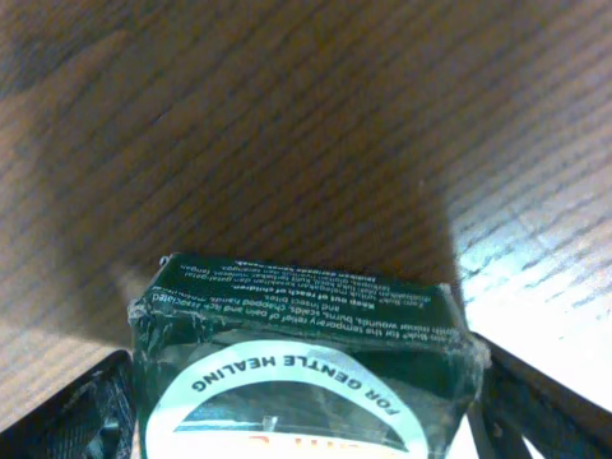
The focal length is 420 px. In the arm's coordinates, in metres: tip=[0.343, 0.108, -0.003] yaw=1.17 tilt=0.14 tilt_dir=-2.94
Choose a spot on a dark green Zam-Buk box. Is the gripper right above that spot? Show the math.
Dark green Zam-Buk box: at (302, 361)
Going straight down, the gripper lands at: (284, 379)
Offset right in the picture: about 0.006 m
Offset up in the picture: about 0.018 m
Picture right, in the arm's axes = (cos(yaw), sin(yaw)) = (cos(1.17), sin(1.17)) = (0.390, 0.921)
Picture up, in the arm's axes = (-sin(yaw), cos(yaw)) = (-0.921, 0.390)
Move = offset right * picture right + offset up * picture up = 0.006 * (0.390, 0.921) + 0.018 * (-0.921, 0.390) = (-0.014, 0.013) m
New position = tip + move = (0.343, 0.108) + (-0.014, 0.013) = (0.329, 0.121) m
Distance to move = sqrt((-0.014)^2 + 0.013^2) = 0.019 m
Lined up (within 0.02 m)? 0.019 < 0.02, so yes
